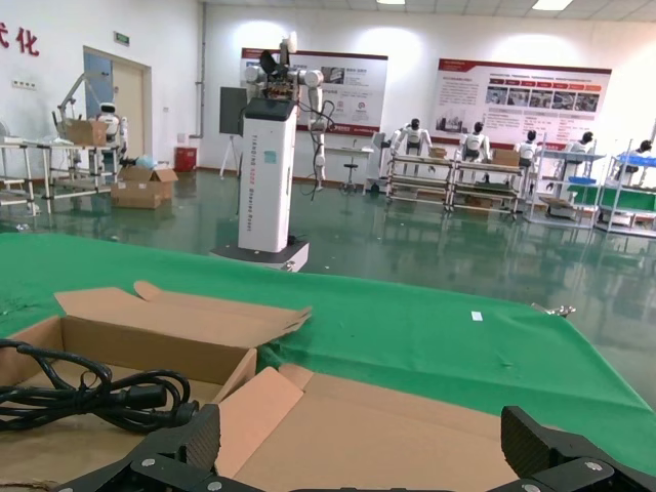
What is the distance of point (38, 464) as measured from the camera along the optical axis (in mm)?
330

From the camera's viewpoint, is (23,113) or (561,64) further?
(561,64)

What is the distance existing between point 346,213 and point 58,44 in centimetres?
403.5

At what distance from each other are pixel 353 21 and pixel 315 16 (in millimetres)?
610

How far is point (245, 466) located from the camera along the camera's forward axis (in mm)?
312

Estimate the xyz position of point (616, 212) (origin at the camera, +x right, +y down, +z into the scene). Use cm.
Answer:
(390.2, -48.7, 541.4)

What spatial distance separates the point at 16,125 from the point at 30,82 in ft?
1.744

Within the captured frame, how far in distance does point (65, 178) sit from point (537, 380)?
5658 mm

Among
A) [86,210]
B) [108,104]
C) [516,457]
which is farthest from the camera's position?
[108,104]

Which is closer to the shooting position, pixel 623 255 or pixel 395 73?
pixel 623 255

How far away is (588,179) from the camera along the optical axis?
542.6 centimetres

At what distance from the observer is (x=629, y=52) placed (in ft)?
18.727

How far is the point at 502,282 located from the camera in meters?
3.312

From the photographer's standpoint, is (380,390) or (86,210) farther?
(86,210)

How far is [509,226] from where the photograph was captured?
526.4 centimetres

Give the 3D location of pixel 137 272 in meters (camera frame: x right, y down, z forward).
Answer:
(-0.370, 0.046, 0.769)

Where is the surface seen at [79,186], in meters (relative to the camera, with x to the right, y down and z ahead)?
(-3.113, -0.775, 4.940)

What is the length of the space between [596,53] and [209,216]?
5946 millimetres

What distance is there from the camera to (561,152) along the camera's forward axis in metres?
5.738

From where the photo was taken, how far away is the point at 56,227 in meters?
3.728

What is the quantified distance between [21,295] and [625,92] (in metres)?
7.430

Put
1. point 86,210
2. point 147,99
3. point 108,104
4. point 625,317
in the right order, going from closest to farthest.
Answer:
point 625,317, point 86,210, point 108,104, point 147,99

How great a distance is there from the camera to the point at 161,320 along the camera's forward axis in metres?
0.528
